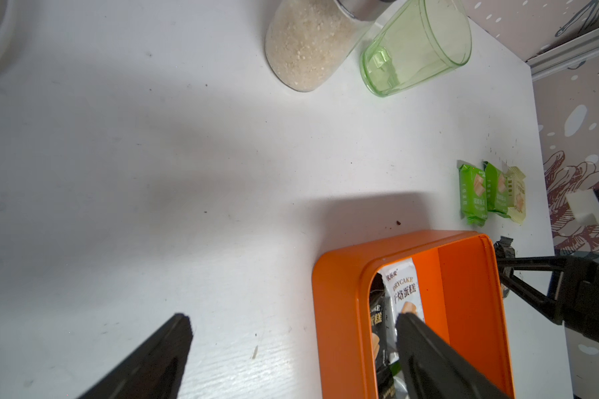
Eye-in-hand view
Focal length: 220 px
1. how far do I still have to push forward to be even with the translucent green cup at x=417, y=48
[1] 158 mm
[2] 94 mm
1
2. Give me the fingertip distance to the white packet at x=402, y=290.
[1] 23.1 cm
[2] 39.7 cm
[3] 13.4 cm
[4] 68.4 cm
3
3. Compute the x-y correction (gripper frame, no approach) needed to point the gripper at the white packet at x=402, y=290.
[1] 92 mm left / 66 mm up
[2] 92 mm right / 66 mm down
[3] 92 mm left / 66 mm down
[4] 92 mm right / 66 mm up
2
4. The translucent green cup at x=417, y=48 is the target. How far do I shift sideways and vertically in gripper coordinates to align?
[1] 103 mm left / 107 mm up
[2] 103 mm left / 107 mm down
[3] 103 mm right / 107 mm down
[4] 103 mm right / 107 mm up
4
